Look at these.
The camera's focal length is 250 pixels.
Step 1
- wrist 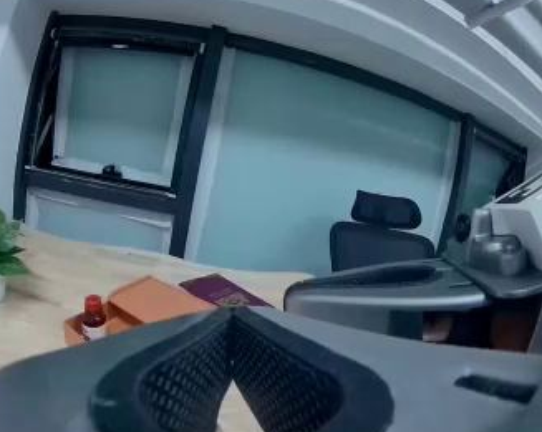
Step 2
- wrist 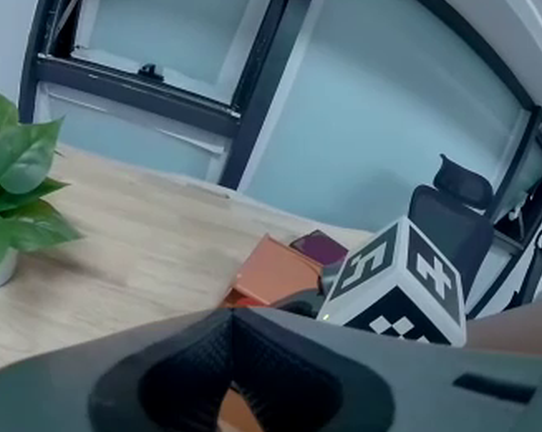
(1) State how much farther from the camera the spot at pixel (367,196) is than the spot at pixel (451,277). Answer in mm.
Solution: 1090
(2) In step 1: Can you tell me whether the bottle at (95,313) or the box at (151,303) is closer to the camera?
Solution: bottle
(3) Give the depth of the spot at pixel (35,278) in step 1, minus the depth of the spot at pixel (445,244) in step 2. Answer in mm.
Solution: -471
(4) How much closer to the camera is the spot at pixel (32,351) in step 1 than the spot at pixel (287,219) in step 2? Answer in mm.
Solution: 412
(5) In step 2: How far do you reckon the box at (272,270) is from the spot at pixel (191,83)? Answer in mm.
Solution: 938
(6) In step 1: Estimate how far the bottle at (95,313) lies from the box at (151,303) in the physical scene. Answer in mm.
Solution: 133
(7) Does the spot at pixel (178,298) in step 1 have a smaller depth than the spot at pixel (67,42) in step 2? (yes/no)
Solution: yes
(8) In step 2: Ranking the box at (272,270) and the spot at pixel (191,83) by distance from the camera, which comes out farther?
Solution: spot at pixel (191,83)
